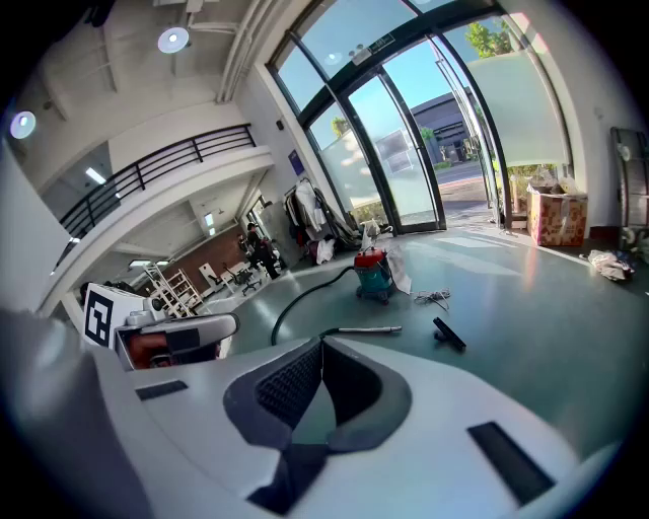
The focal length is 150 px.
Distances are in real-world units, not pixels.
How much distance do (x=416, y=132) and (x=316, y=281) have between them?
2421mm

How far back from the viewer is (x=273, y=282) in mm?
3133

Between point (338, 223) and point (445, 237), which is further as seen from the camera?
point (338, 223)

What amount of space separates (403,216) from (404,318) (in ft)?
5.816

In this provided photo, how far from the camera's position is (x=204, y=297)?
6019mm

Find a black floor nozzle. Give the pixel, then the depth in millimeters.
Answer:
(448,336), 714 millimeters

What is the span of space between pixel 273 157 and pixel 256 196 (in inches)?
85.48

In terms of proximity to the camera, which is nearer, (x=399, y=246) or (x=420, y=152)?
(x=399, y=246)

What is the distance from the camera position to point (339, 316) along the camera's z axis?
139.1 centimetres

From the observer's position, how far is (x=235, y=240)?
666.8 cm

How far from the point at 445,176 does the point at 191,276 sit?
9.179 metres

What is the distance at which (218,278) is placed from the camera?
6130mm

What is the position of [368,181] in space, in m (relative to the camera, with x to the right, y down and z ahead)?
(0.750, -1.343, 2.284)

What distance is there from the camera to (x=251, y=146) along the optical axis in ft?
9.531

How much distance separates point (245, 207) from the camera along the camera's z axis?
221.81 inches

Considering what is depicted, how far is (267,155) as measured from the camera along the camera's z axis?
2937 millimetres

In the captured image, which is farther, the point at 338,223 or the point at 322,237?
the point at 322,237

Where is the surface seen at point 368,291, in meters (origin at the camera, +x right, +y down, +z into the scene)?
(0.416, 0.253, 1.352)
